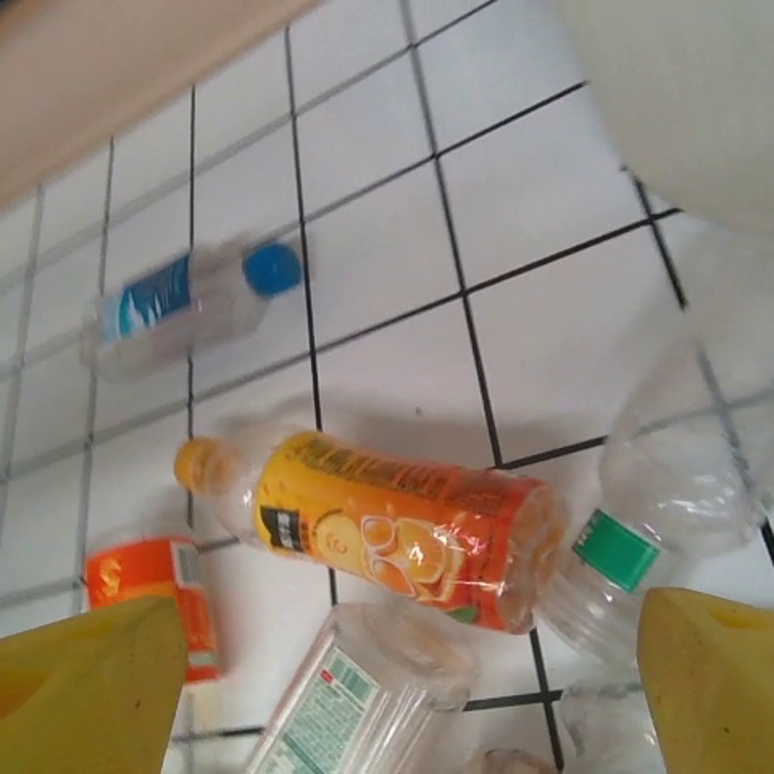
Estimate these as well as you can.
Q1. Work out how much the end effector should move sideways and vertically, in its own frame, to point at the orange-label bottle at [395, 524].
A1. Left by 0.2 cm; down by 8.8 cm.

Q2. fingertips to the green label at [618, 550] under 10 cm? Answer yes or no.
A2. No.

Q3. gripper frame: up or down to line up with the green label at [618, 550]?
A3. Down.

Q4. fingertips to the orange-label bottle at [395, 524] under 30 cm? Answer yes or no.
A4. Yes.

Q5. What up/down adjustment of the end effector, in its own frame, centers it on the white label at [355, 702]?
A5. Down by 14.1 cm.

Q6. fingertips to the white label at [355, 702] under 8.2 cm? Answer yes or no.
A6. No.

